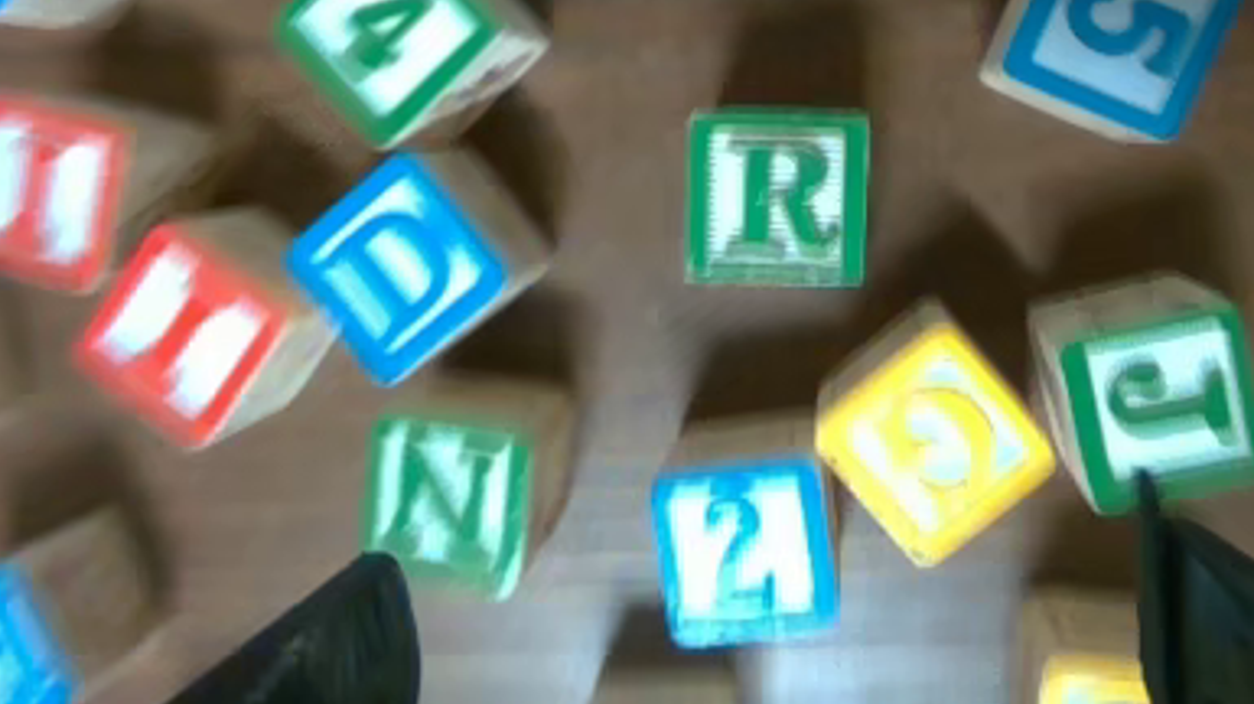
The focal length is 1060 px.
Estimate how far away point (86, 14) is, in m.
0.208
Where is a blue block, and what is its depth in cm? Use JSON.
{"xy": [395, 265], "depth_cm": 18.4}
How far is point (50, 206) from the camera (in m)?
0.190
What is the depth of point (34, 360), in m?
0.226
